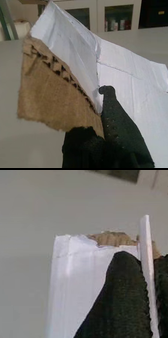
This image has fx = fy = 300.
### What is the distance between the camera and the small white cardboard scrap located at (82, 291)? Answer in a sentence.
I'd estimate 13.0 cm.

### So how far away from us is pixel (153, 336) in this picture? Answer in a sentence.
It's about 7.3 cm away.

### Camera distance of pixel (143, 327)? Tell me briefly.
Depth: 6.5 cm.

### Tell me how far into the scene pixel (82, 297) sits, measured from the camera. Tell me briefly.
About 12.8 cm from the camera.

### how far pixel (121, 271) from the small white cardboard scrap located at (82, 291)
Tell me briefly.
~4.8 cm

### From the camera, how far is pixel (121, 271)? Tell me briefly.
Estimated at 8.4 cm.

